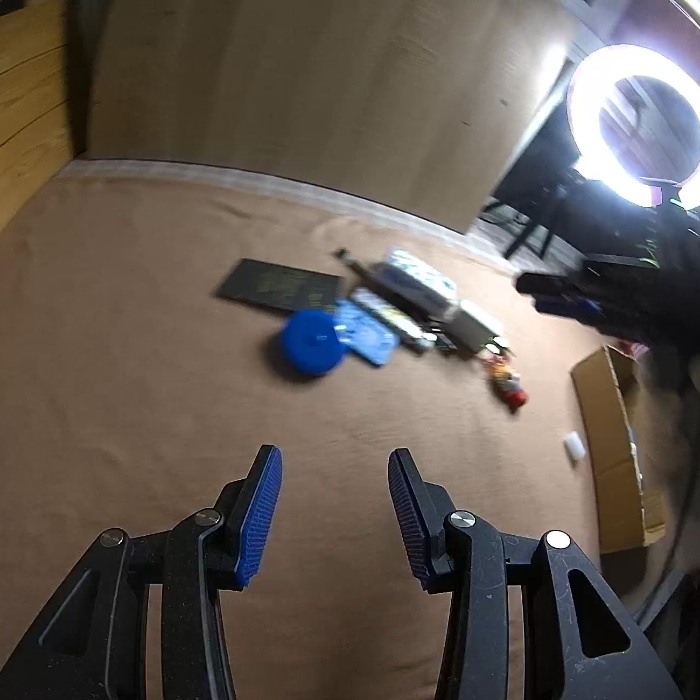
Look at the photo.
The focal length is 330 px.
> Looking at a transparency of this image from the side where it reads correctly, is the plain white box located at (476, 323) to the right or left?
Right
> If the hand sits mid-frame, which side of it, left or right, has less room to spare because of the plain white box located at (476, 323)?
Right
